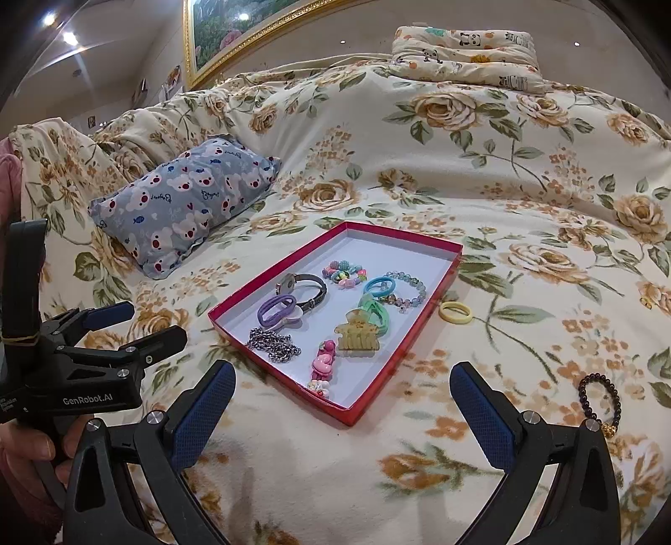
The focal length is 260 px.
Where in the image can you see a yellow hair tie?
(454, 312)

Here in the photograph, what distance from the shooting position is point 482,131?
0.465 m

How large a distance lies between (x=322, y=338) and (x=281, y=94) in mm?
887

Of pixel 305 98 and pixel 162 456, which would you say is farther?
pixel 305 98

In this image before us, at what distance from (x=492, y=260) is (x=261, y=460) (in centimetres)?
38.6

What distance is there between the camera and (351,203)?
2.043 ft

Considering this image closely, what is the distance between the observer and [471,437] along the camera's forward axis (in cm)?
14.4

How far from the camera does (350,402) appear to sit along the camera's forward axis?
0.200 meters

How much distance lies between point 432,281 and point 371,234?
152 mm

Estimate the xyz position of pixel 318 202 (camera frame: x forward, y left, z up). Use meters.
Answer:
(0.664, 0.057, 0.227)

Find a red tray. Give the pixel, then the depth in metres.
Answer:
(293,385), 0.197 metres

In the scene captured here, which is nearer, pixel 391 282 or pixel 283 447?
pixel 283 447

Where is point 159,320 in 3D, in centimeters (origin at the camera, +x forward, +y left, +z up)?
(37.5, 31.9, -5.8)

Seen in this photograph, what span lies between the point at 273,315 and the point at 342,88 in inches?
26.04

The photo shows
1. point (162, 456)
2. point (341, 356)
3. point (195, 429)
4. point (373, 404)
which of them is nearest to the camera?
point (162, 456)

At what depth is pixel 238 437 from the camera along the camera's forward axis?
16.4cm

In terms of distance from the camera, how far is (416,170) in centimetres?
56.6

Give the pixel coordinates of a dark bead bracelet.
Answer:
(583, 396)

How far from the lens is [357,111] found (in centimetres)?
57.8

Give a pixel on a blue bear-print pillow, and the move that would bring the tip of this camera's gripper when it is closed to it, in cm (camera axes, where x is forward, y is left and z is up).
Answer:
(188, 196), offset (43.4, 39.7, 27.4)

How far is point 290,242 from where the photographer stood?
52.2 cm
